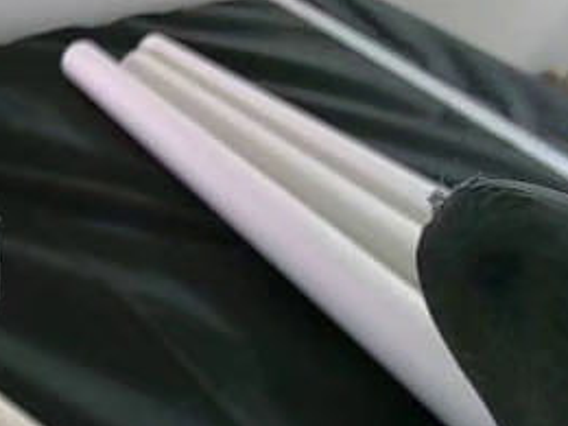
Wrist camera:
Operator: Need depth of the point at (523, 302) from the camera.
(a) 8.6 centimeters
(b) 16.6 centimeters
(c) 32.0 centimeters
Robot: (a) 8.6 centimeters
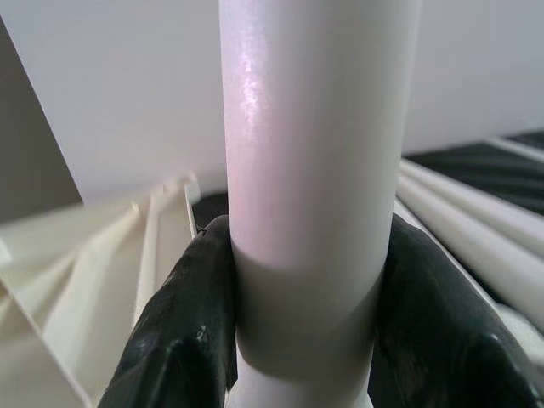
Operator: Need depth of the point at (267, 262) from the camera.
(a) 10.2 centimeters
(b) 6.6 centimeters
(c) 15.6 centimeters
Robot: (b) 6.6 centimeters
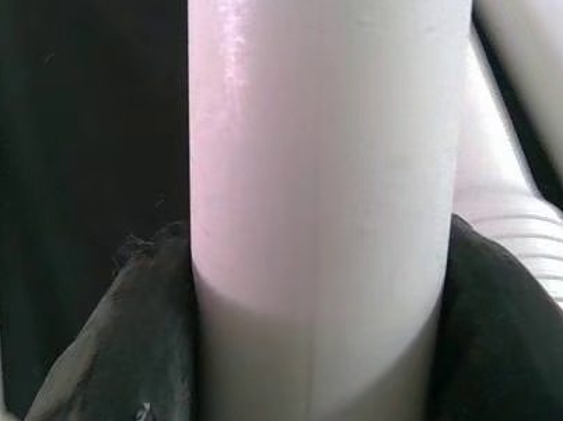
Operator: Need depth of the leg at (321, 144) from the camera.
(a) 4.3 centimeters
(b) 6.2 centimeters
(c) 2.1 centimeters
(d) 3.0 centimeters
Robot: (b) 6.2 centimeters
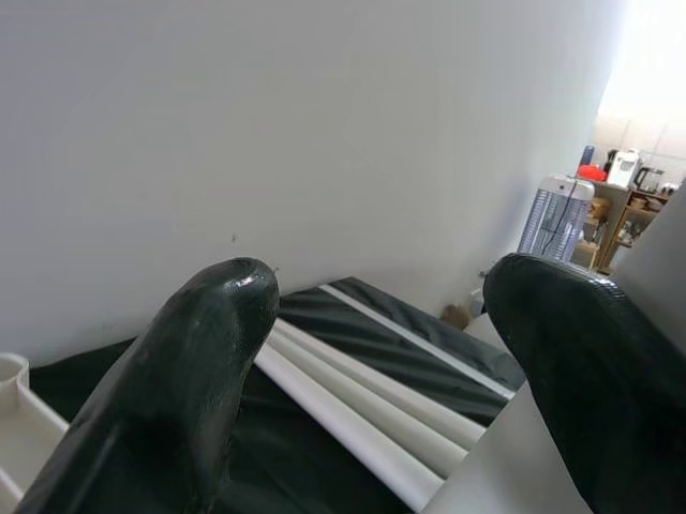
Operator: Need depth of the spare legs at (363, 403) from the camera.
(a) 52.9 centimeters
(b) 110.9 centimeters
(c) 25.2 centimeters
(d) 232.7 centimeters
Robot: (a) 52.9 centimeters
